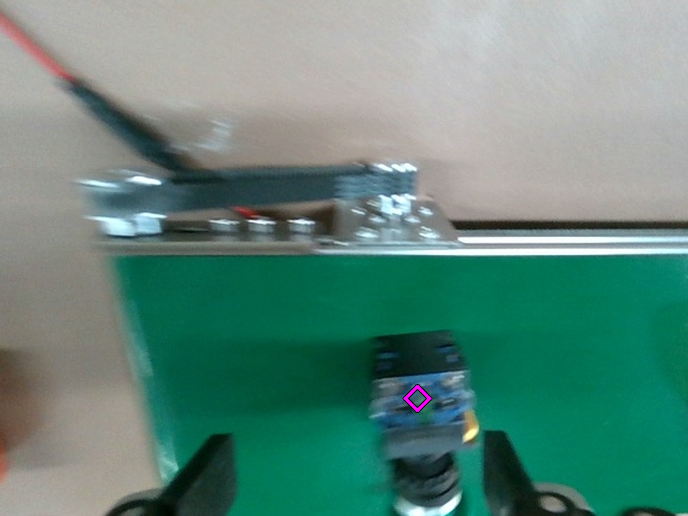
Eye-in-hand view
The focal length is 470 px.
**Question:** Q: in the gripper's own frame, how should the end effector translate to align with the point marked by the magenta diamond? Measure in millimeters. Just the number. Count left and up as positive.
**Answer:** (-21, +12)

